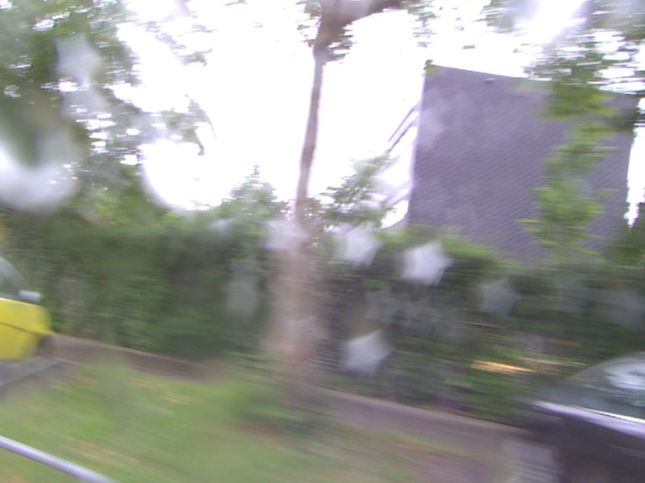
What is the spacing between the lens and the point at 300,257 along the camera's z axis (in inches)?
243

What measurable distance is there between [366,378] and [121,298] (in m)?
5.31

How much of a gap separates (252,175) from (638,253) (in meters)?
19.2

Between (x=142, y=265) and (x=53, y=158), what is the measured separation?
408cm

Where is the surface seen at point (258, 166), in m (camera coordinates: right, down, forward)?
(-2.65, -2.91, 26.52)

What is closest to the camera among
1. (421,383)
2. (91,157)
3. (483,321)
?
(421,383)

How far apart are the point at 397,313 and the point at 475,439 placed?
246cm

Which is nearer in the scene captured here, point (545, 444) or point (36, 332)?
point (545, 444)

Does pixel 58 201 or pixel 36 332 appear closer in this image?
pixel 36 332

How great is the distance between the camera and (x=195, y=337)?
11.1 metres

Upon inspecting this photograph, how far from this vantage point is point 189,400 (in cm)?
726

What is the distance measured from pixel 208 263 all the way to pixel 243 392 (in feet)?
19.3

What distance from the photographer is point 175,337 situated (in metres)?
11.4

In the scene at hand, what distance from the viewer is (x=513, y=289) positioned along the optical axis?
29.5 ft

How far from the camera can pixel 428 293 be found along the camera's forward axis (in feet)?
29.9

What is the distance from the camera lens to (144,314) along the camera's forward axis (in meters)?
11.7

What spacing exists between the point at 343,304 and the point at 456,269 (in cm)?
192

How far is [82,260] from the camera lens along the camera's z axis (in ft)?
42.9

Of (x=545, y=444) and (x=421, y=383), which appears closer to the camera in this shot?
(x=545, y=444)

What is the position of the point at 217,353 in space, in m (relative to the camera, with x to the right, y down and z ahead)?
(-1.82, 1.89, 11.03)

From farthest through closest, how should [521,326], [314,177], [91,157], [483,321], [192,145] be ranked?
[192,145] > [91,157] > [483,321] > [521,326] > [314,177]

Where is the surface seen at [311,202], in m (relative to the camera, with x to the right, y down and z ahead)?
(-0.11, -0.35, 6.21)

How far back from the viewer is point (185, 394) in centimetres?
750
